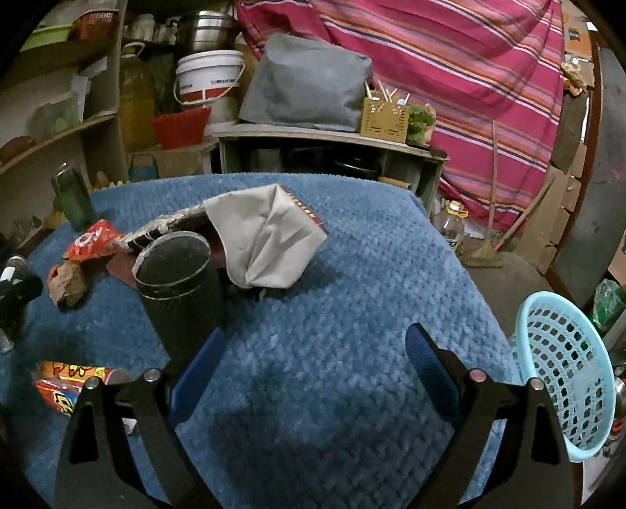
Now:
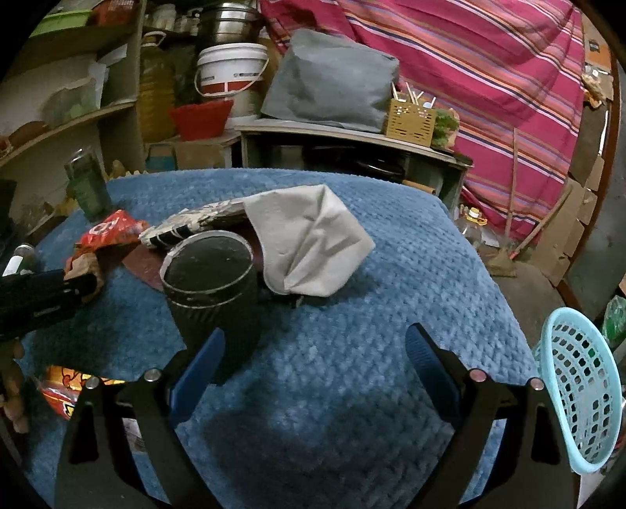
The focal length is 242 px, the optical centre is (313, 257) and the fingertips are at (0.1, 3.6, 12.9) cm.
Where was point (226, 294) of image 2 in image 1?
[187, 286]
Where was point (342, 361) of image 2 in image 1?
[301, 348]
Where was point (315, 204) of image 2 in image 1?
[268, 202]
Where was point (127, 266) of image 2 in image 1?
[110, 270]
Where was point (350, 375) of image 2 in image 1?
[309, 361]
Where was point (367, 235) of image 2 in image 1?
[319, 228]
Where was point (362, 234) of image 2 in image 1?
[313, 226]
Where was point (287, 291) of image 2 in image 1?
[249, 284]
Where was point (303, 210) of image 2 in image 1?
[257, 208]
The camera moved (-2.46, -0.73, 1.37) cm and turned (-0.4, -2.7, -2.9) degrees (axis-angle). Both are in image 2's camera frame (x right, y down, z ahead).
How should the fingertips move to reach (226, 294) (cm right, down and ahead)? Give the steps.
Match in image 1: (187, 286)
Lens distortion: too large to triangulate
Estimated depth ≈ 11.3 cm
Right of the camera ≈ -4.3 cm
Down from the camera ≈ 1.8 cm
Offset = (right, down, depth) − fingertips = (-4.3, 1.8, 11.3) − (0.1, 3.6, 12.9) = (-4.4, -1.8, -1.6) cm
Between the fingers? no
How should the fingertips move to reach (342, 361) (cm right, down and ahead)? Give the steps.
Match in image 1: (301, 348)
Lens distortion: too large to triangulate
Estimated depth ≈ 15.7 cm
Right of the camera ≈ 2.0 cm
Down from the camera ≈ 7.3 cm
Offset = (right, down, depth) − fingertips = (2.0, 7.3, 15.7) − (0.1, 3.6, 12.9) = (1.9, 3.7, 2.8) cm
Between the fingers? no
